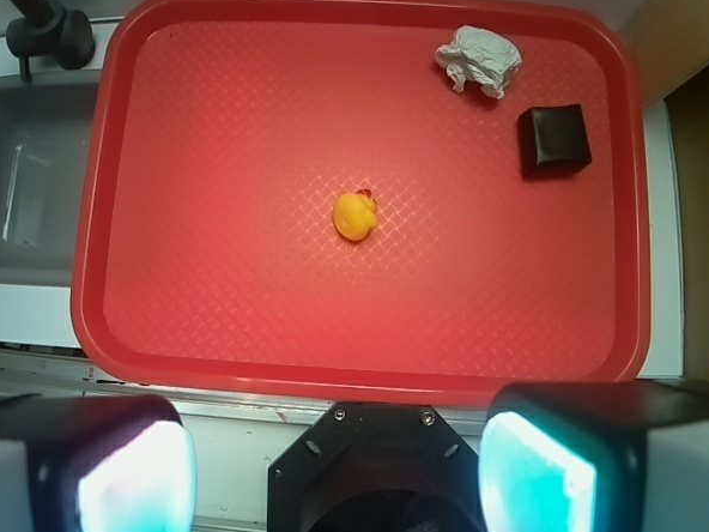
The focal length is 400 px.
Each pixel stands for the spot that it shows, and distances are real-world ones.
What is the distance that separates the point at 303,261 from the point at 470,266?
0.14 m

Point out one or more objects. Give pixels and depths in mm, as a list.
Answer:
- small yellow toy (356, 216): 310 mm
- red tray (139, 308): 305 mm
- black block (555, 140): 318 mm
- white paper (479, 60): 319 mm
- grey sink basin (19, 188): 335 mm

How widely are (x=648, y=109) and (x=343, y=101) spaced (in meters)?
0.28

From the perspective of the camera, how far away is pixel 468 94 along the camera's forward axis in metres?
0.34

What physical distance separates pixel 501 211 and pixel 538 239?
3.8cm

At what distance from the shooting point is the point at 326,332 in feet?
1.02

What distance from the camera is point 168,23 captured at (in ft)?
1.11

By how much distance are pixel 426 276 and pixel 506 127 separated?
0.478ft

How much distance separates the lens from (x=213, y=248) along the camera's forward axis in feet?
1.03

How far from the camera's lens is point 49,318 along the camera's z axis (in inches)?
12.58

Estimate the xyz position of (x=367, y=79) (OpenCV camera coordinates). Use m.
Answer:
(0.011, -0.160, 0.341)

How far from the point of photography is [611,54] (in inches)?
13.45

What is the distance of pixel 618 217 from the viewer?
33.5 cm

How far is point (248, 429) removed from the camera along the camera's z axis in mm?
309

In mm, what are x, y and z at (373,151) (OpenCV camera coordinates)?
(16, -95, 333)
